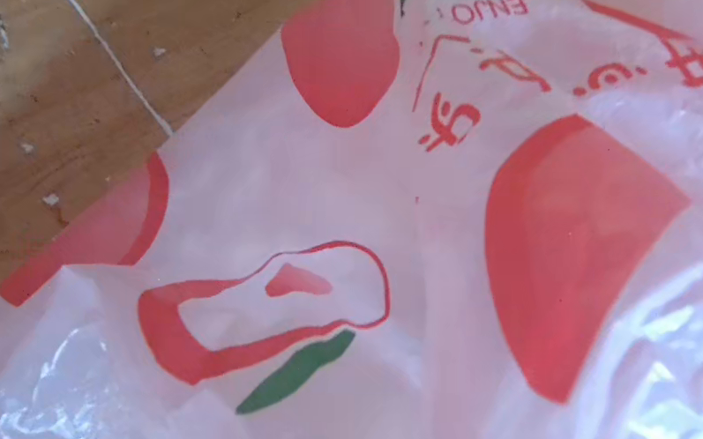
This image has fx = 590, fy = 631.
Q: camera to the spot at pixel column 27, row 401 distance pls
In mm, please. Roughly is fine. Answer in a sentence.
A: The distance between the camera and the spot at pixel column 27, row 401 comes out to 162 millimeters.
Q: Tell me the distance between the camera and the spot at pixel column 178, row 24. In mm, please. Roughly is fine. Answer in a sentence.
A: By my estimate, the spot at pixel column 178, row 24 is 236 millimeters from the camera.
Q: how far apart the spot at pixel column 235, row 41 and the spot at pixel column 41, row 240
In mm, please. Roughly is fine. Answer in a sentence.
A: The vector from the spot at pixel column 235, row 41 to the spot at pixel column 41, row 240 has a length of 98 millimeters.
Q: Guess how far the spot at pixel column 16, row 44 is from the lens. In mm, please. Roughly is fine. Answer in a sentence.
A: Relative to the camera, the spot at pixel column 16, row 44 sits at a depth of 228 millimeters.
